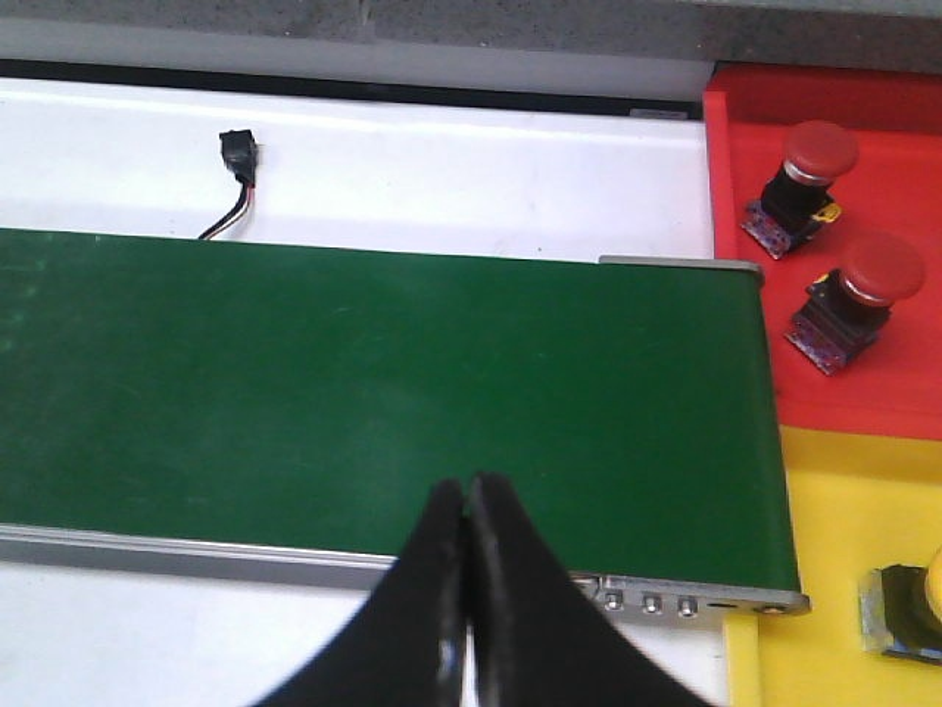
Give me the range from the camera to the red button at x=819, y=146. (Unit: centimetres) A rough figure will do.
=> 37 centimetres
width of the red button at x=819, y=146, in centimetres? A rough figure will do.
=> 3 centimetres
